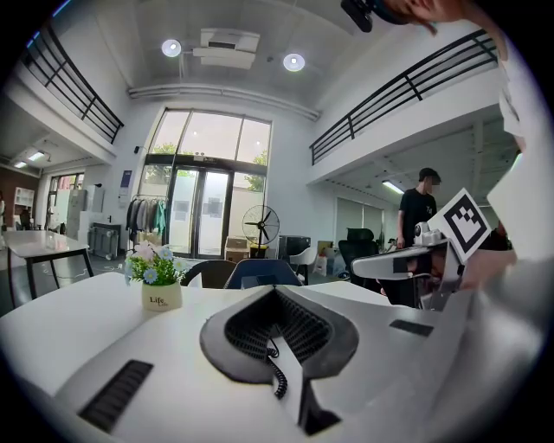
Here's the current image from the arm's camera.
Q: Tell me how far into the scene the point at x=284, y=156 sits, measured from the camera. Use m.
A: 3.553 m
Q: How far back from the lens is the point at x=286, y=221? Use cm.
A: 349.0 cm
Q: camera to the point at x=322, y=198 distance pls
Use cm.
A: 387.1 cm
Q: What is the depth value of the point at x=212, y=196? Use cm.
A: 323.4 cm
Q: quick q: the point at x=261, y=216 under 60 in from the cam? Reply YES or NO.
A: NO
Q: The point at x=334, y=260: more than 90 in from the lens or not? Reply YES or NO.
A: YES
